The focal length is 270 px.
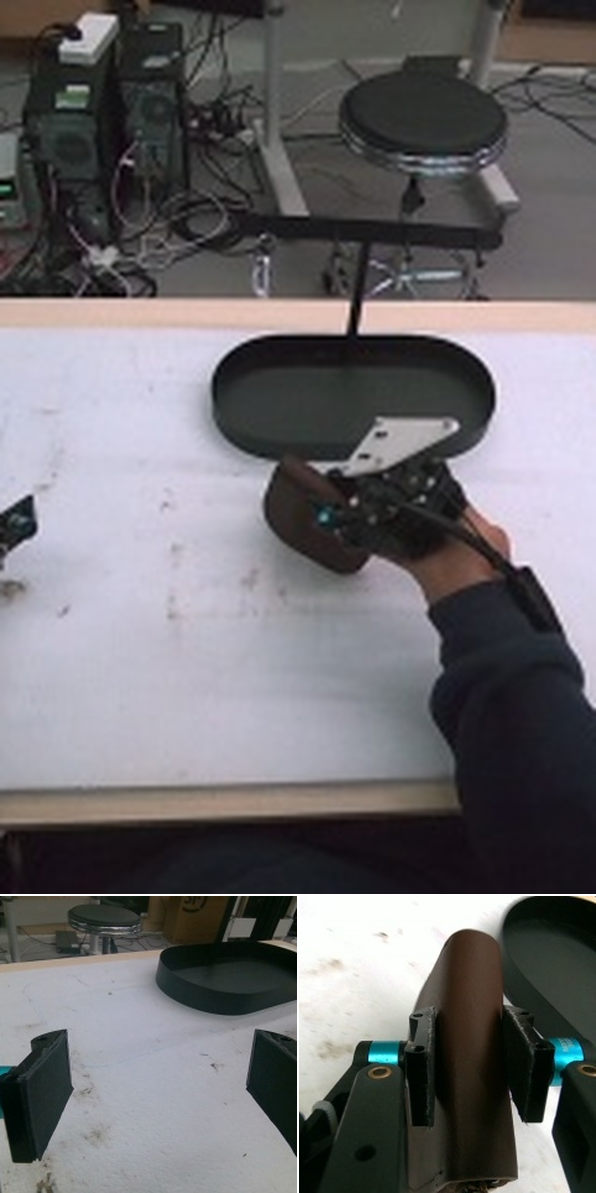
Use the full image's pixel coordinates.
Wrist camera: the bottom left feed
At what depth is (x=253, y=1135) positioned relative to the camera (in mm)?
196

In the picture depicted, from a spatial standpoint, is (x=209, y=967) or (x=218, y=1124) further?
(x=209, y=967)

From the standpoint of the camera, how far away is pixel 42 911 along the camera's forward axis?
5.261 ft

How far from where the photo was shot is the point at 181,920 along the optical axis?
2.480 meters

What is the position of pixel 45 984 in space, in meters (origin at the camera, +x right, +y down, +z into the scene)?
(-0.127, -0.074, 0.324)

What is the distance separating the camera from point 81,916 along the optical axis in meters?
1.035

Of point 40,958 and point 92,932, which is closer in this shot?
point 92,932

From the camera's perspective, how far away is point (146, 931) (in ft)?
9.218

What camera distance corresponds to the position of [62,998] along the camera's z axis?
30.4cm

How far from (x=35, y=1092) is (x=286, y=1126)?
3.06 inches

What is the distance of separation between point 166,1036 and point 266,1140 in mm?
130

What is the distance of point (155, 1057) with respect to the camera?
247 millimetres

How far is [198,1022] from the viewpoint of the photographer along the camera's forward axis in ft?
1.007

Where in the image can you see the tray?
(196, 988)

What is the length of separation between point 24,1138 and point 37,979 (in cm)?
30.1

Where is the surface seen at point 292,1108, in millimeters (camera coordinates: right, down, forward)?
(44, 20, 84)

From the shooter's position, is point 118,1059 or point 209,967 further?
point 209,967
